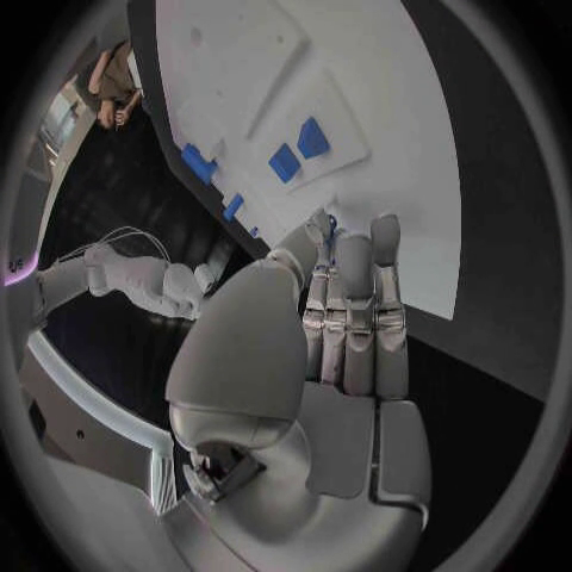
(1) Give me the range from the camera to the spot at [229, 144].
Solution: 16.4 cm.
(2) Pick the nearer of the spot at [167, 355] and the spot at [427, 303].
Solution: The spot at [427, 303].
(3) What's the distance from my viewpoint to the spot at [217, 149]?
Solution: 17.8 cm.
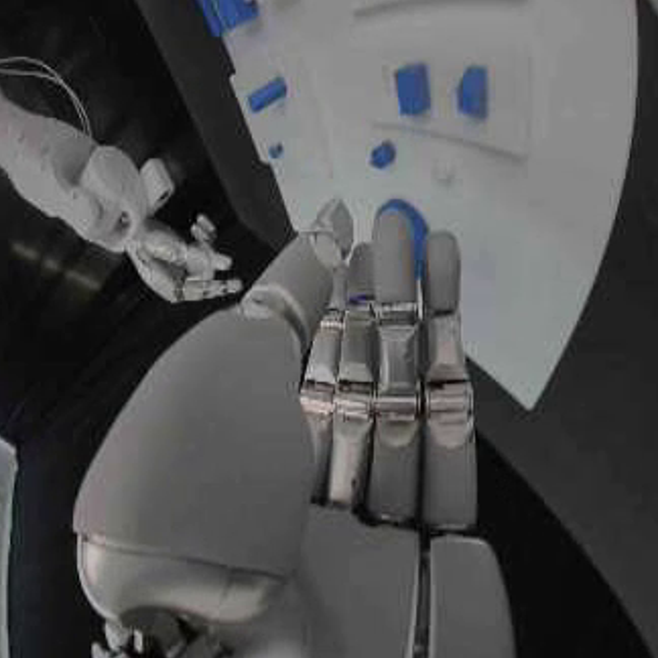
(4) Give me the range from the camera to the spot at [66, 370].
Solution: 110.4 cm.
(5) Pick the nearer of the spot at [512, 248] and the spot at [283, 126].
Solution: The spot at [512, 248].
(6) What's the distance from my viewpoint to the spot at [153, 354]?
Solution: 99.5 cm.
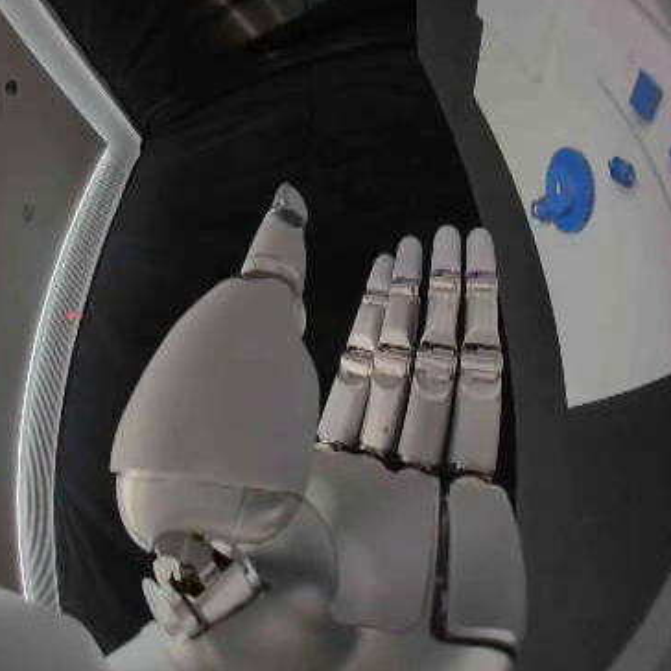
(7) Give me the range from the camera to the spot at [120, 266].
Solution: 104.4 cm.
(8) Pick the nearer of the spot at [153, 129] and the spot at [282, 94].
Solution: The spot at [282, 94].
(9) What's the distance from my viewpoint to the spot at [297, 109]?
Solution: 91.3 cm.
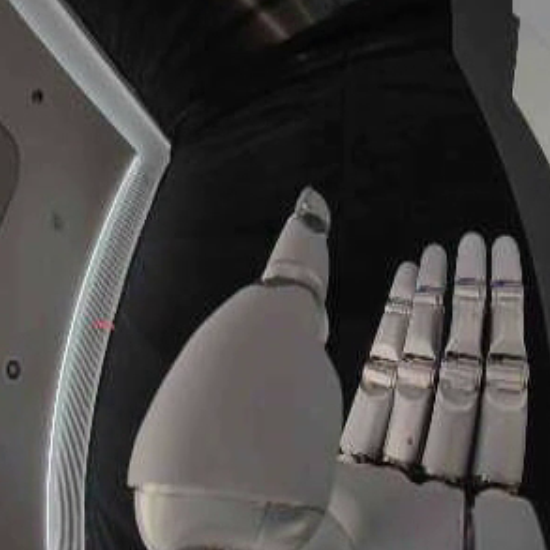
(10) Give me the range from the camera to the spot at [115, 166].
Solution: 180.2 cm.
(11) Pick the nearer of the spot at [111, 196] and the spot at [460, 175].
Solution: The spot at [460, 175].
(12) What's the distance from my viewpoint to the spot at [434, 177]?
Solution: 65.5 cm.
